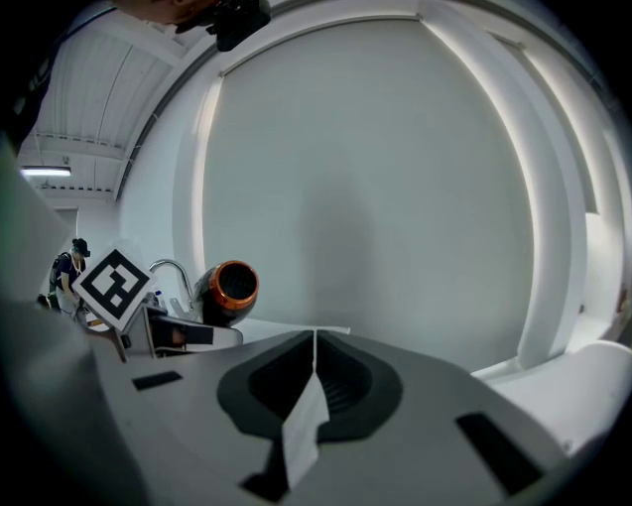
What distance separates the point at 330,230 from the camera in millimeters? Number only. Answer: 477
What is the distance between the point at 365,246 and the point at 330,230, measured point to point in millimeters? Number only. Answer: 121
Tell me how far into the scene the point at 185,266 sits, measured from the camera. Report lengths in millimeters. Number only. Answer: 605
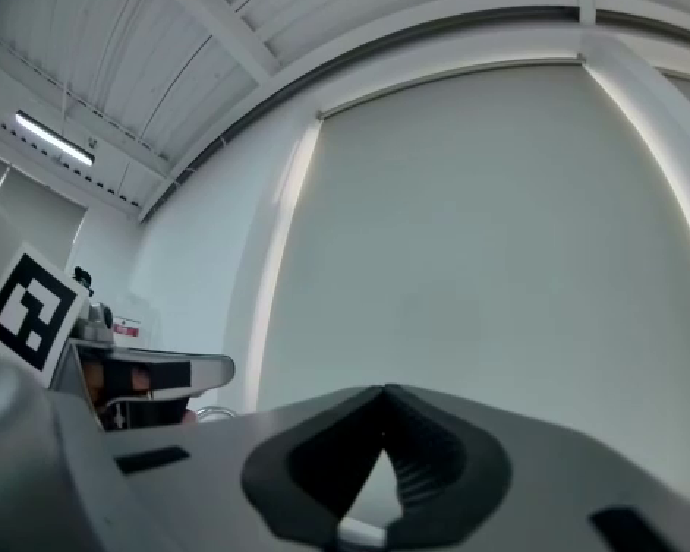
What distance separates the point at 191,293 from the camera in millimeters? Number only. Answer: 1004
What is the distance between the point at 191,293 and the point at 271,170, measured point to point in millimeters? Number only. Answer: 692
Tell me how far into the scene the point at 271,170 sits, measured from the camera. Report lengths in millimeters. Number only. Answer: 947
